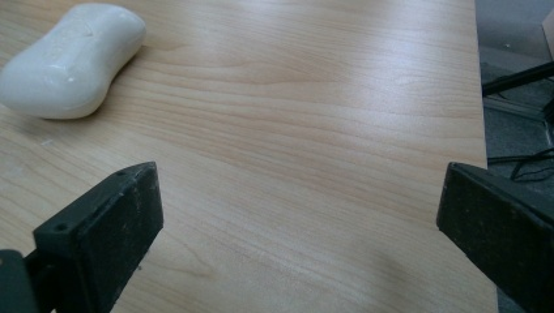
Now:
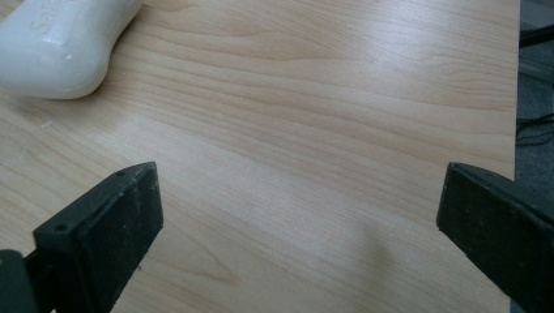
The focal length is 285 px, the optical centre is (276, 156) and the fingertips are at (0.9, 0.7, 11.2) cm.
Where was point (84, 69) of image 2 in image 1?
[85, 90]
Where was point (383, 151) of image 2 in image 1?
[361, 156]
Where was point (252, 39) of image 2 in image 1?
[238, 69]
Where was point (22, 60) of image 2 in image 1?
[31, 82]
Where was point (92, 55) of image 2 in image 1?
[93, 79]
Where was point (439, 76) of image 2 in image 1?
[409, 92]
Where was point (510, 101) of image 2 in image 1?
[476, 109]
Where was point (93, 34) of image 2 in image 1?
[95, 62]
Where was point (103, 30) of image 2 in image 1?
[105, 61]
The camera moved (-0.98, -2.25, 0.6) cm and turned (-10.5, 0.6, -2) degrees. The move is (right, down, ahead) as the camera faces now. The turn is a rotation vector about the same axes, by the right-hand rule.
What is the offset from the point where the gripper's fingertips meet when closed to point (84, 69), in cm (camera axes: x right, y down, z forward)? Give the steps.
Match in image 1: (85, 90)
Lens distortion: small
Corrected for the turn = (85, 90) rotated by (10.5, -0.6, 2) degrees = (72, 24)
Shift in y = 24 - 69 = -45 px
Pixels from centre = 24 - 156 = -132 px
Depth = (focal length * move down - pixels from centre * move ahead) / shift = (285 * (-2.25) - (-132) * 0.6) / (-45) = (-641.25 - (-79.2)) / (-45) = -562.05 / (-45) = 12.5 cm
Right of the camera = (x - centre x) * depth / focal length = (84 - 276) * 12.5 / 285 = -8.4 cm
Down from the camera = (y - centre y) * depth / focal length = (69 - 156) * 12.5 / 285 = -3.8 cm
From the fingertips = (right, down, depth) - fingertips = (-8.4, -3.8, 12.5) - (0.9, 0.7, 11.2) = (-9.3, -4.5, 1.3) cm
If I closed now, would that point be between the fingertips? no
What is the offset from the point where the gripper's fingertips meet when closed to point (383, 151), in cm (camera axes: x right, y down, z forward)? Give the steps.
Match in image 1: (361, 156)
Lens distortion: small
Corrected for the turn = (361, 156) rotated by (10.5, -0.6, 2) degrees = (360, 106)
Shift in y = 106 - 151 = -45 px
Pixels from centre = 106 - 156 = -50 px
Depth = (focal length * move down - pixels from centre * move ahead) / shift = (285 * (-2.25) - (-50) * 0.6) / (-45) = (-641.25 - (-30)) / (-45) = -611.25 / (-45) = 13.6 cm
Right of the camera = (x - centre x) * depth / focal length = (383 - 276) * 13.6 / 285 = 5.1 cm
Down from the camera = (y - centre y) * depth / focal length = (151 - 156) * 13.6 / 285 = -0.2 cm
From the fingertips = (right, down, depth) - fingertips = (5.1, -0.2, 13.6) - (0.9, 0.7, 11.2) = (4.2, -0.9, 2.4) cm
If I closed now, would that point be between the fingertips? no
